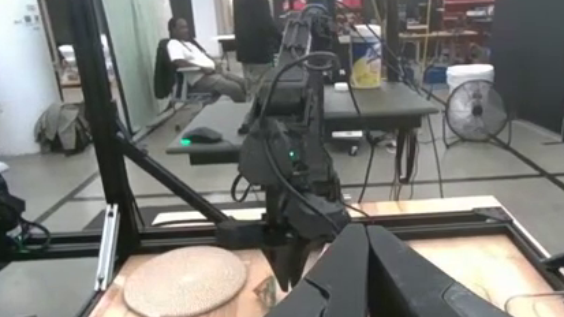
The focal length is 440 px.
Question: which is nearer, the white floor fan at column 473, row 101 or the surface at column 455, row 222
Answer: the surface at column 455, row 222

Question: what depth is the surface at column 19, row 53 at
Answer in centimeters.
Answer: 418 centimeters

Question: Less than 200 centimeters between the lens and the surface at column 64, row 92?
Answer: no

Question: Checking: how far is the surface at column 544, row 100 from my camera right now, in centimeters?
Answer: 378 centimeters

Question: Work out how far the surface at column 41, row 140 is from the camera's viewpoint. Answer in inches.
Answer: 176 inches

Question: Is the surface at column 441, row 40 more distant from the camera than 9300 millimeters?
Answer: no

